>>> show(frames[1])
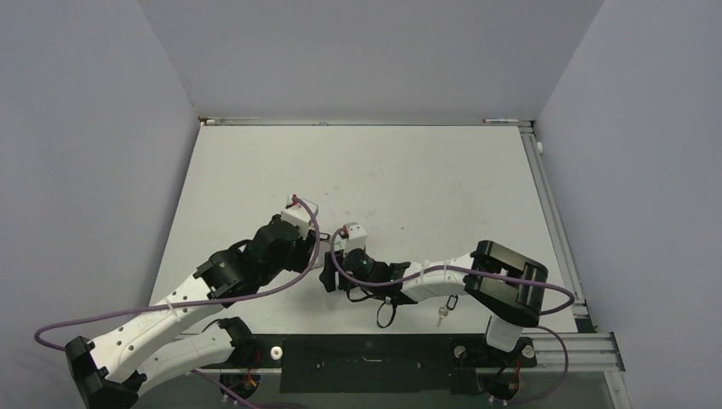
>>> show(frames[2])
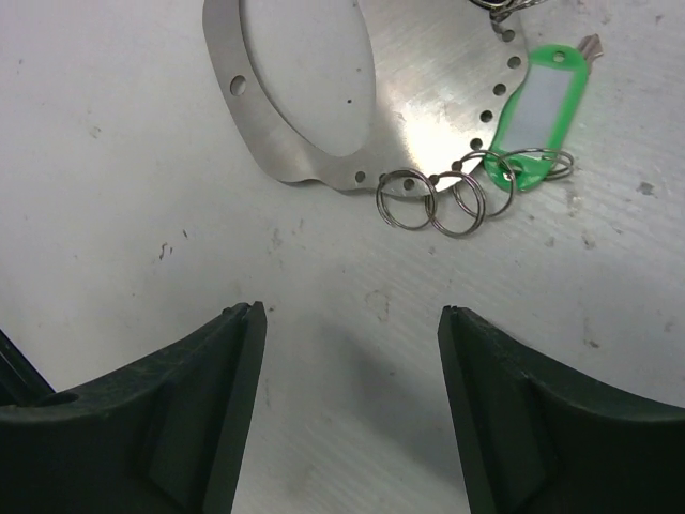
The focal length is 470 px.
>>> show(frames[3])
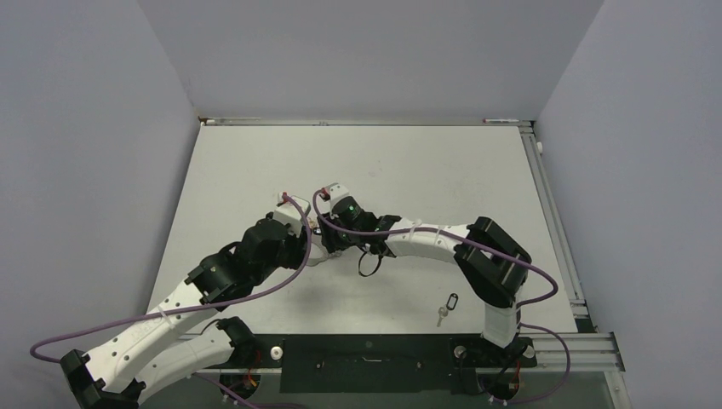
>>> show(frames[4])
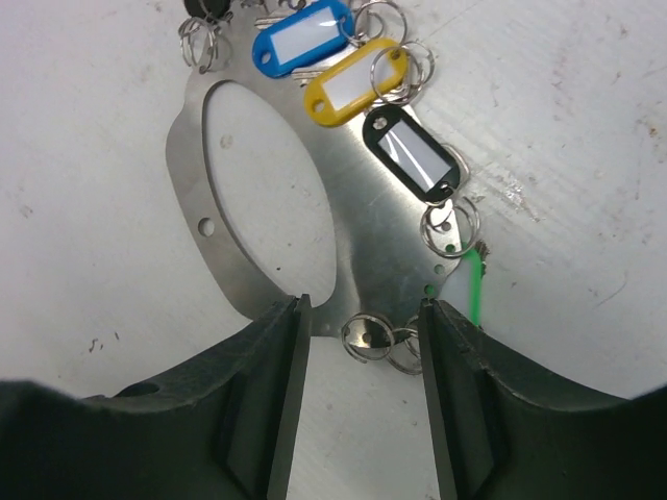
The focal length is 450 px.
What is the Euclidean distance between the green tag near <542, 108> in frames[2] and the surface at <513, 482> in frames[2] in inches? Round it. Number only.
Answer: 5
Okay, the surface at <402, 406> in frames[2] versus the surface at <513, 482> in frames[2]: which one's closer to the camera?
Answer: surface at <513, 482> in frames[2]
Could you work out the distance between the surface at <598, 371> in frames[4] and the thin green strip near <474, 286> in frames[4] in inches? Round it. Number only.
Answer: 2
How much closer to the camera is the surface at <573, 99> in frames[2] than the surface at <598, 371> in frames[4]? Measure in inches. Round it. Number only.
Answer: 1
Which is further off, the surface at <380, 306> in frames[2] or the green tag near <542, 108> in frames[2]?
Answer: surface at <380, 306> in frames[2]
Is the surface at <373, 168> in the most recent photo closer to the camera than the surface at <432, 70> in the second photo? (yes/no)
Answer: no
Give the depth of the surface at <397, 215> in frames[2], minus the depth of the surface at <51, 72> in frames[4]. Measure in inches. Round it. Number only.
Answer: -3
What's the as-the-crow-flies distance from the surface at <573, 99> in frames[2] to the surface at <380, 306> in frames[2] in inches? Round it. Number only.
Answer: 4
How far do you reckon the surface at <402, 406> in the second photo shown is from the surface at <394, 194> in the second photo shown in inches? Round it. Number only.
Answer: 3
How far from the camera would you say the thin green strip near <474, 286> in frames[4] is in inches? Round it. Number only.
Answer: 7
